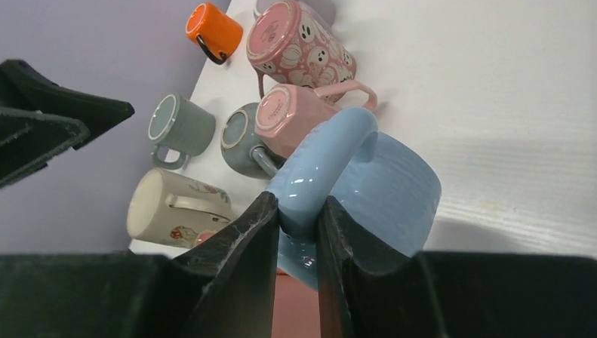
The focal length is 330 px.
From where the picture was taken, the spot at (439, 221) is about 0.29 m away.
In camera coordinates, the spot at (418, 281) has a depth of 0.04 m.
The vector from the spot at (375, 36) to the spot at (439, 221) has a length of 0.25 m.
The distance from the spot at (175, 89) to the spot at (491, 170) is 0.71 m.
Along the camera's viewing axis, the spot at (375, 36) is 0.42 m out.
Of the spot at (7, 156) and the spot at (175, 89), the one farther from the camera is the spot at (175, 89).
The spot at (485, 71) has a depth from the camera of 0.30 m.
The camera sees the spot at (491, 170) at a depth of 0.27 m.
